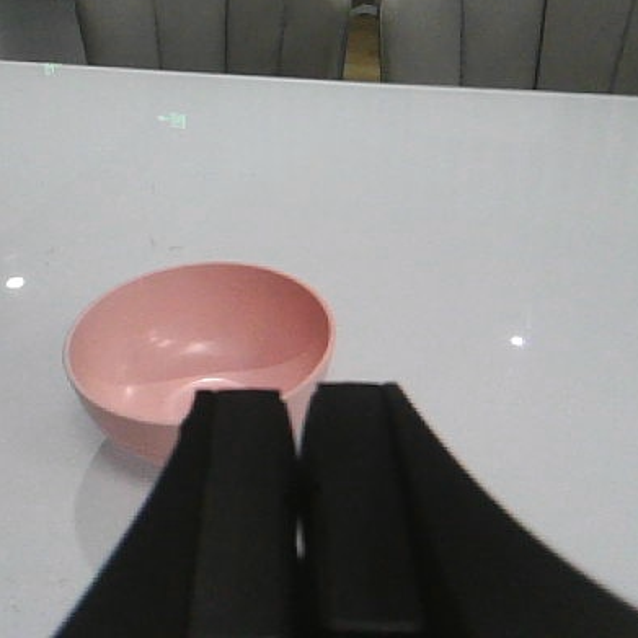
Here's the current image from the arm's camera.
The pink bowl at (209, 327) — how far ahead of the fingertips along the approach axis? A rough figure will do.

31 cm

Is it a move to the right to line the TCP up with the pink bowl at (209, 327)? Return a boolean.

false

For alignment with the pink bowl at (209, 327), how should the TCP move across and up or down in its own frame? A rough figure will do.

4 cm left and 14 cm down

